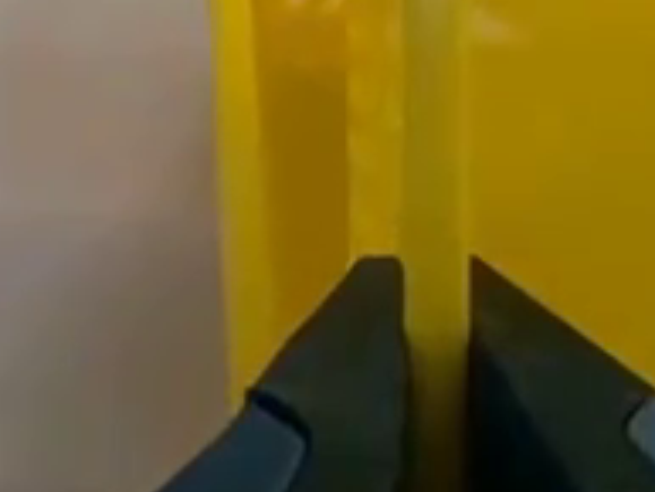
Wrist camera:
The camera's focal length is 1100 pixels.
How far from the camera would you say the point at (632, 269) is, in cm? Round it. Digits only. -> 18
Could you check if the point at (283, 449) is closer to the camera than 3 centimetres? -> No.
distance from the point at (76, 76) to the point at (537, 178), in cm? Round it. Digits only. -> 9
